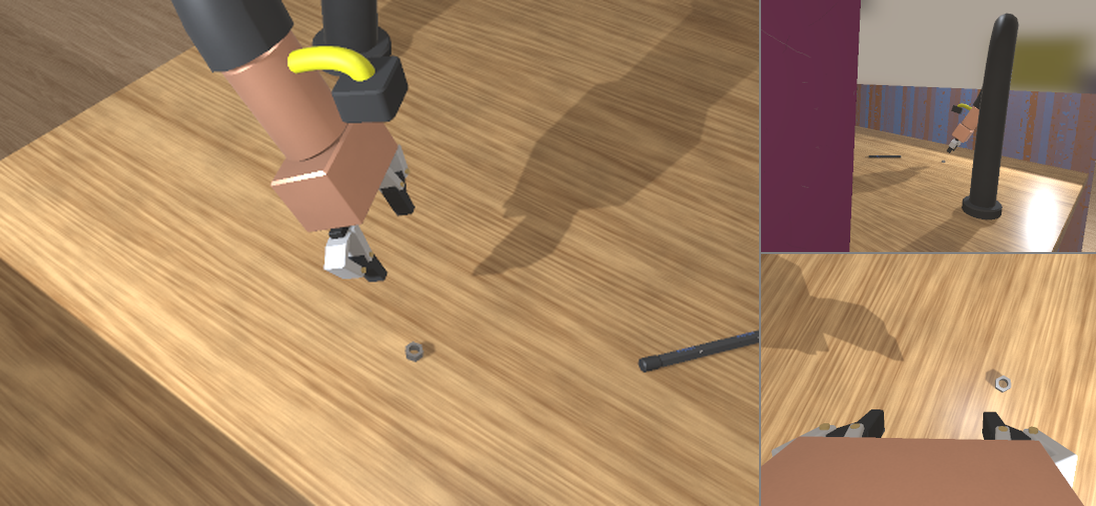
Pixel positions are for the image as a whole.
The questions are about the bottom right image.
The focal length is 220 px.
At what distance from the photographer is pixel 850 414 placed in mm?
213

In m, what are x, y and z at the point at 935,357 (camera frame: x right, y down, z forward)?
(0.009, -0.022, 0.211)

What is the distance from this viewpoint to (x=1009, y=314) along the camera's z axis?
208 mm

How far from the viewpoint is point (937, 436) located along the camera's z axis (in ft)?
0.641

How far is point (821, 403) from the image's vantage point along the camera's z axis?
22.0 centimetres

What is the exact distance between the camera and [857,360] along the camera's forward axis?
8.82 inches

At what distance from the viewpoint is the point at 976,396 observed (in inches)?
7.75

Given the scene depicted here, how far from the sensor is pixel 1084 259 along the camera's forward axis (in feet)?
0.679

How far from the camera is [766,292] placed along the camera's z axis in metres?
0.260

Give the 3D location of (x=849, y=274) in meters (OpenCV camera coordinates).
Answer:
(-0.084, -0.116, 0.248)

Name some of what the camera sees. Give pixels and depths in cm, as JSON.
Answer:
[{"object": "nut", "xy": [1007, 382], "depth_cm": 19.0}]
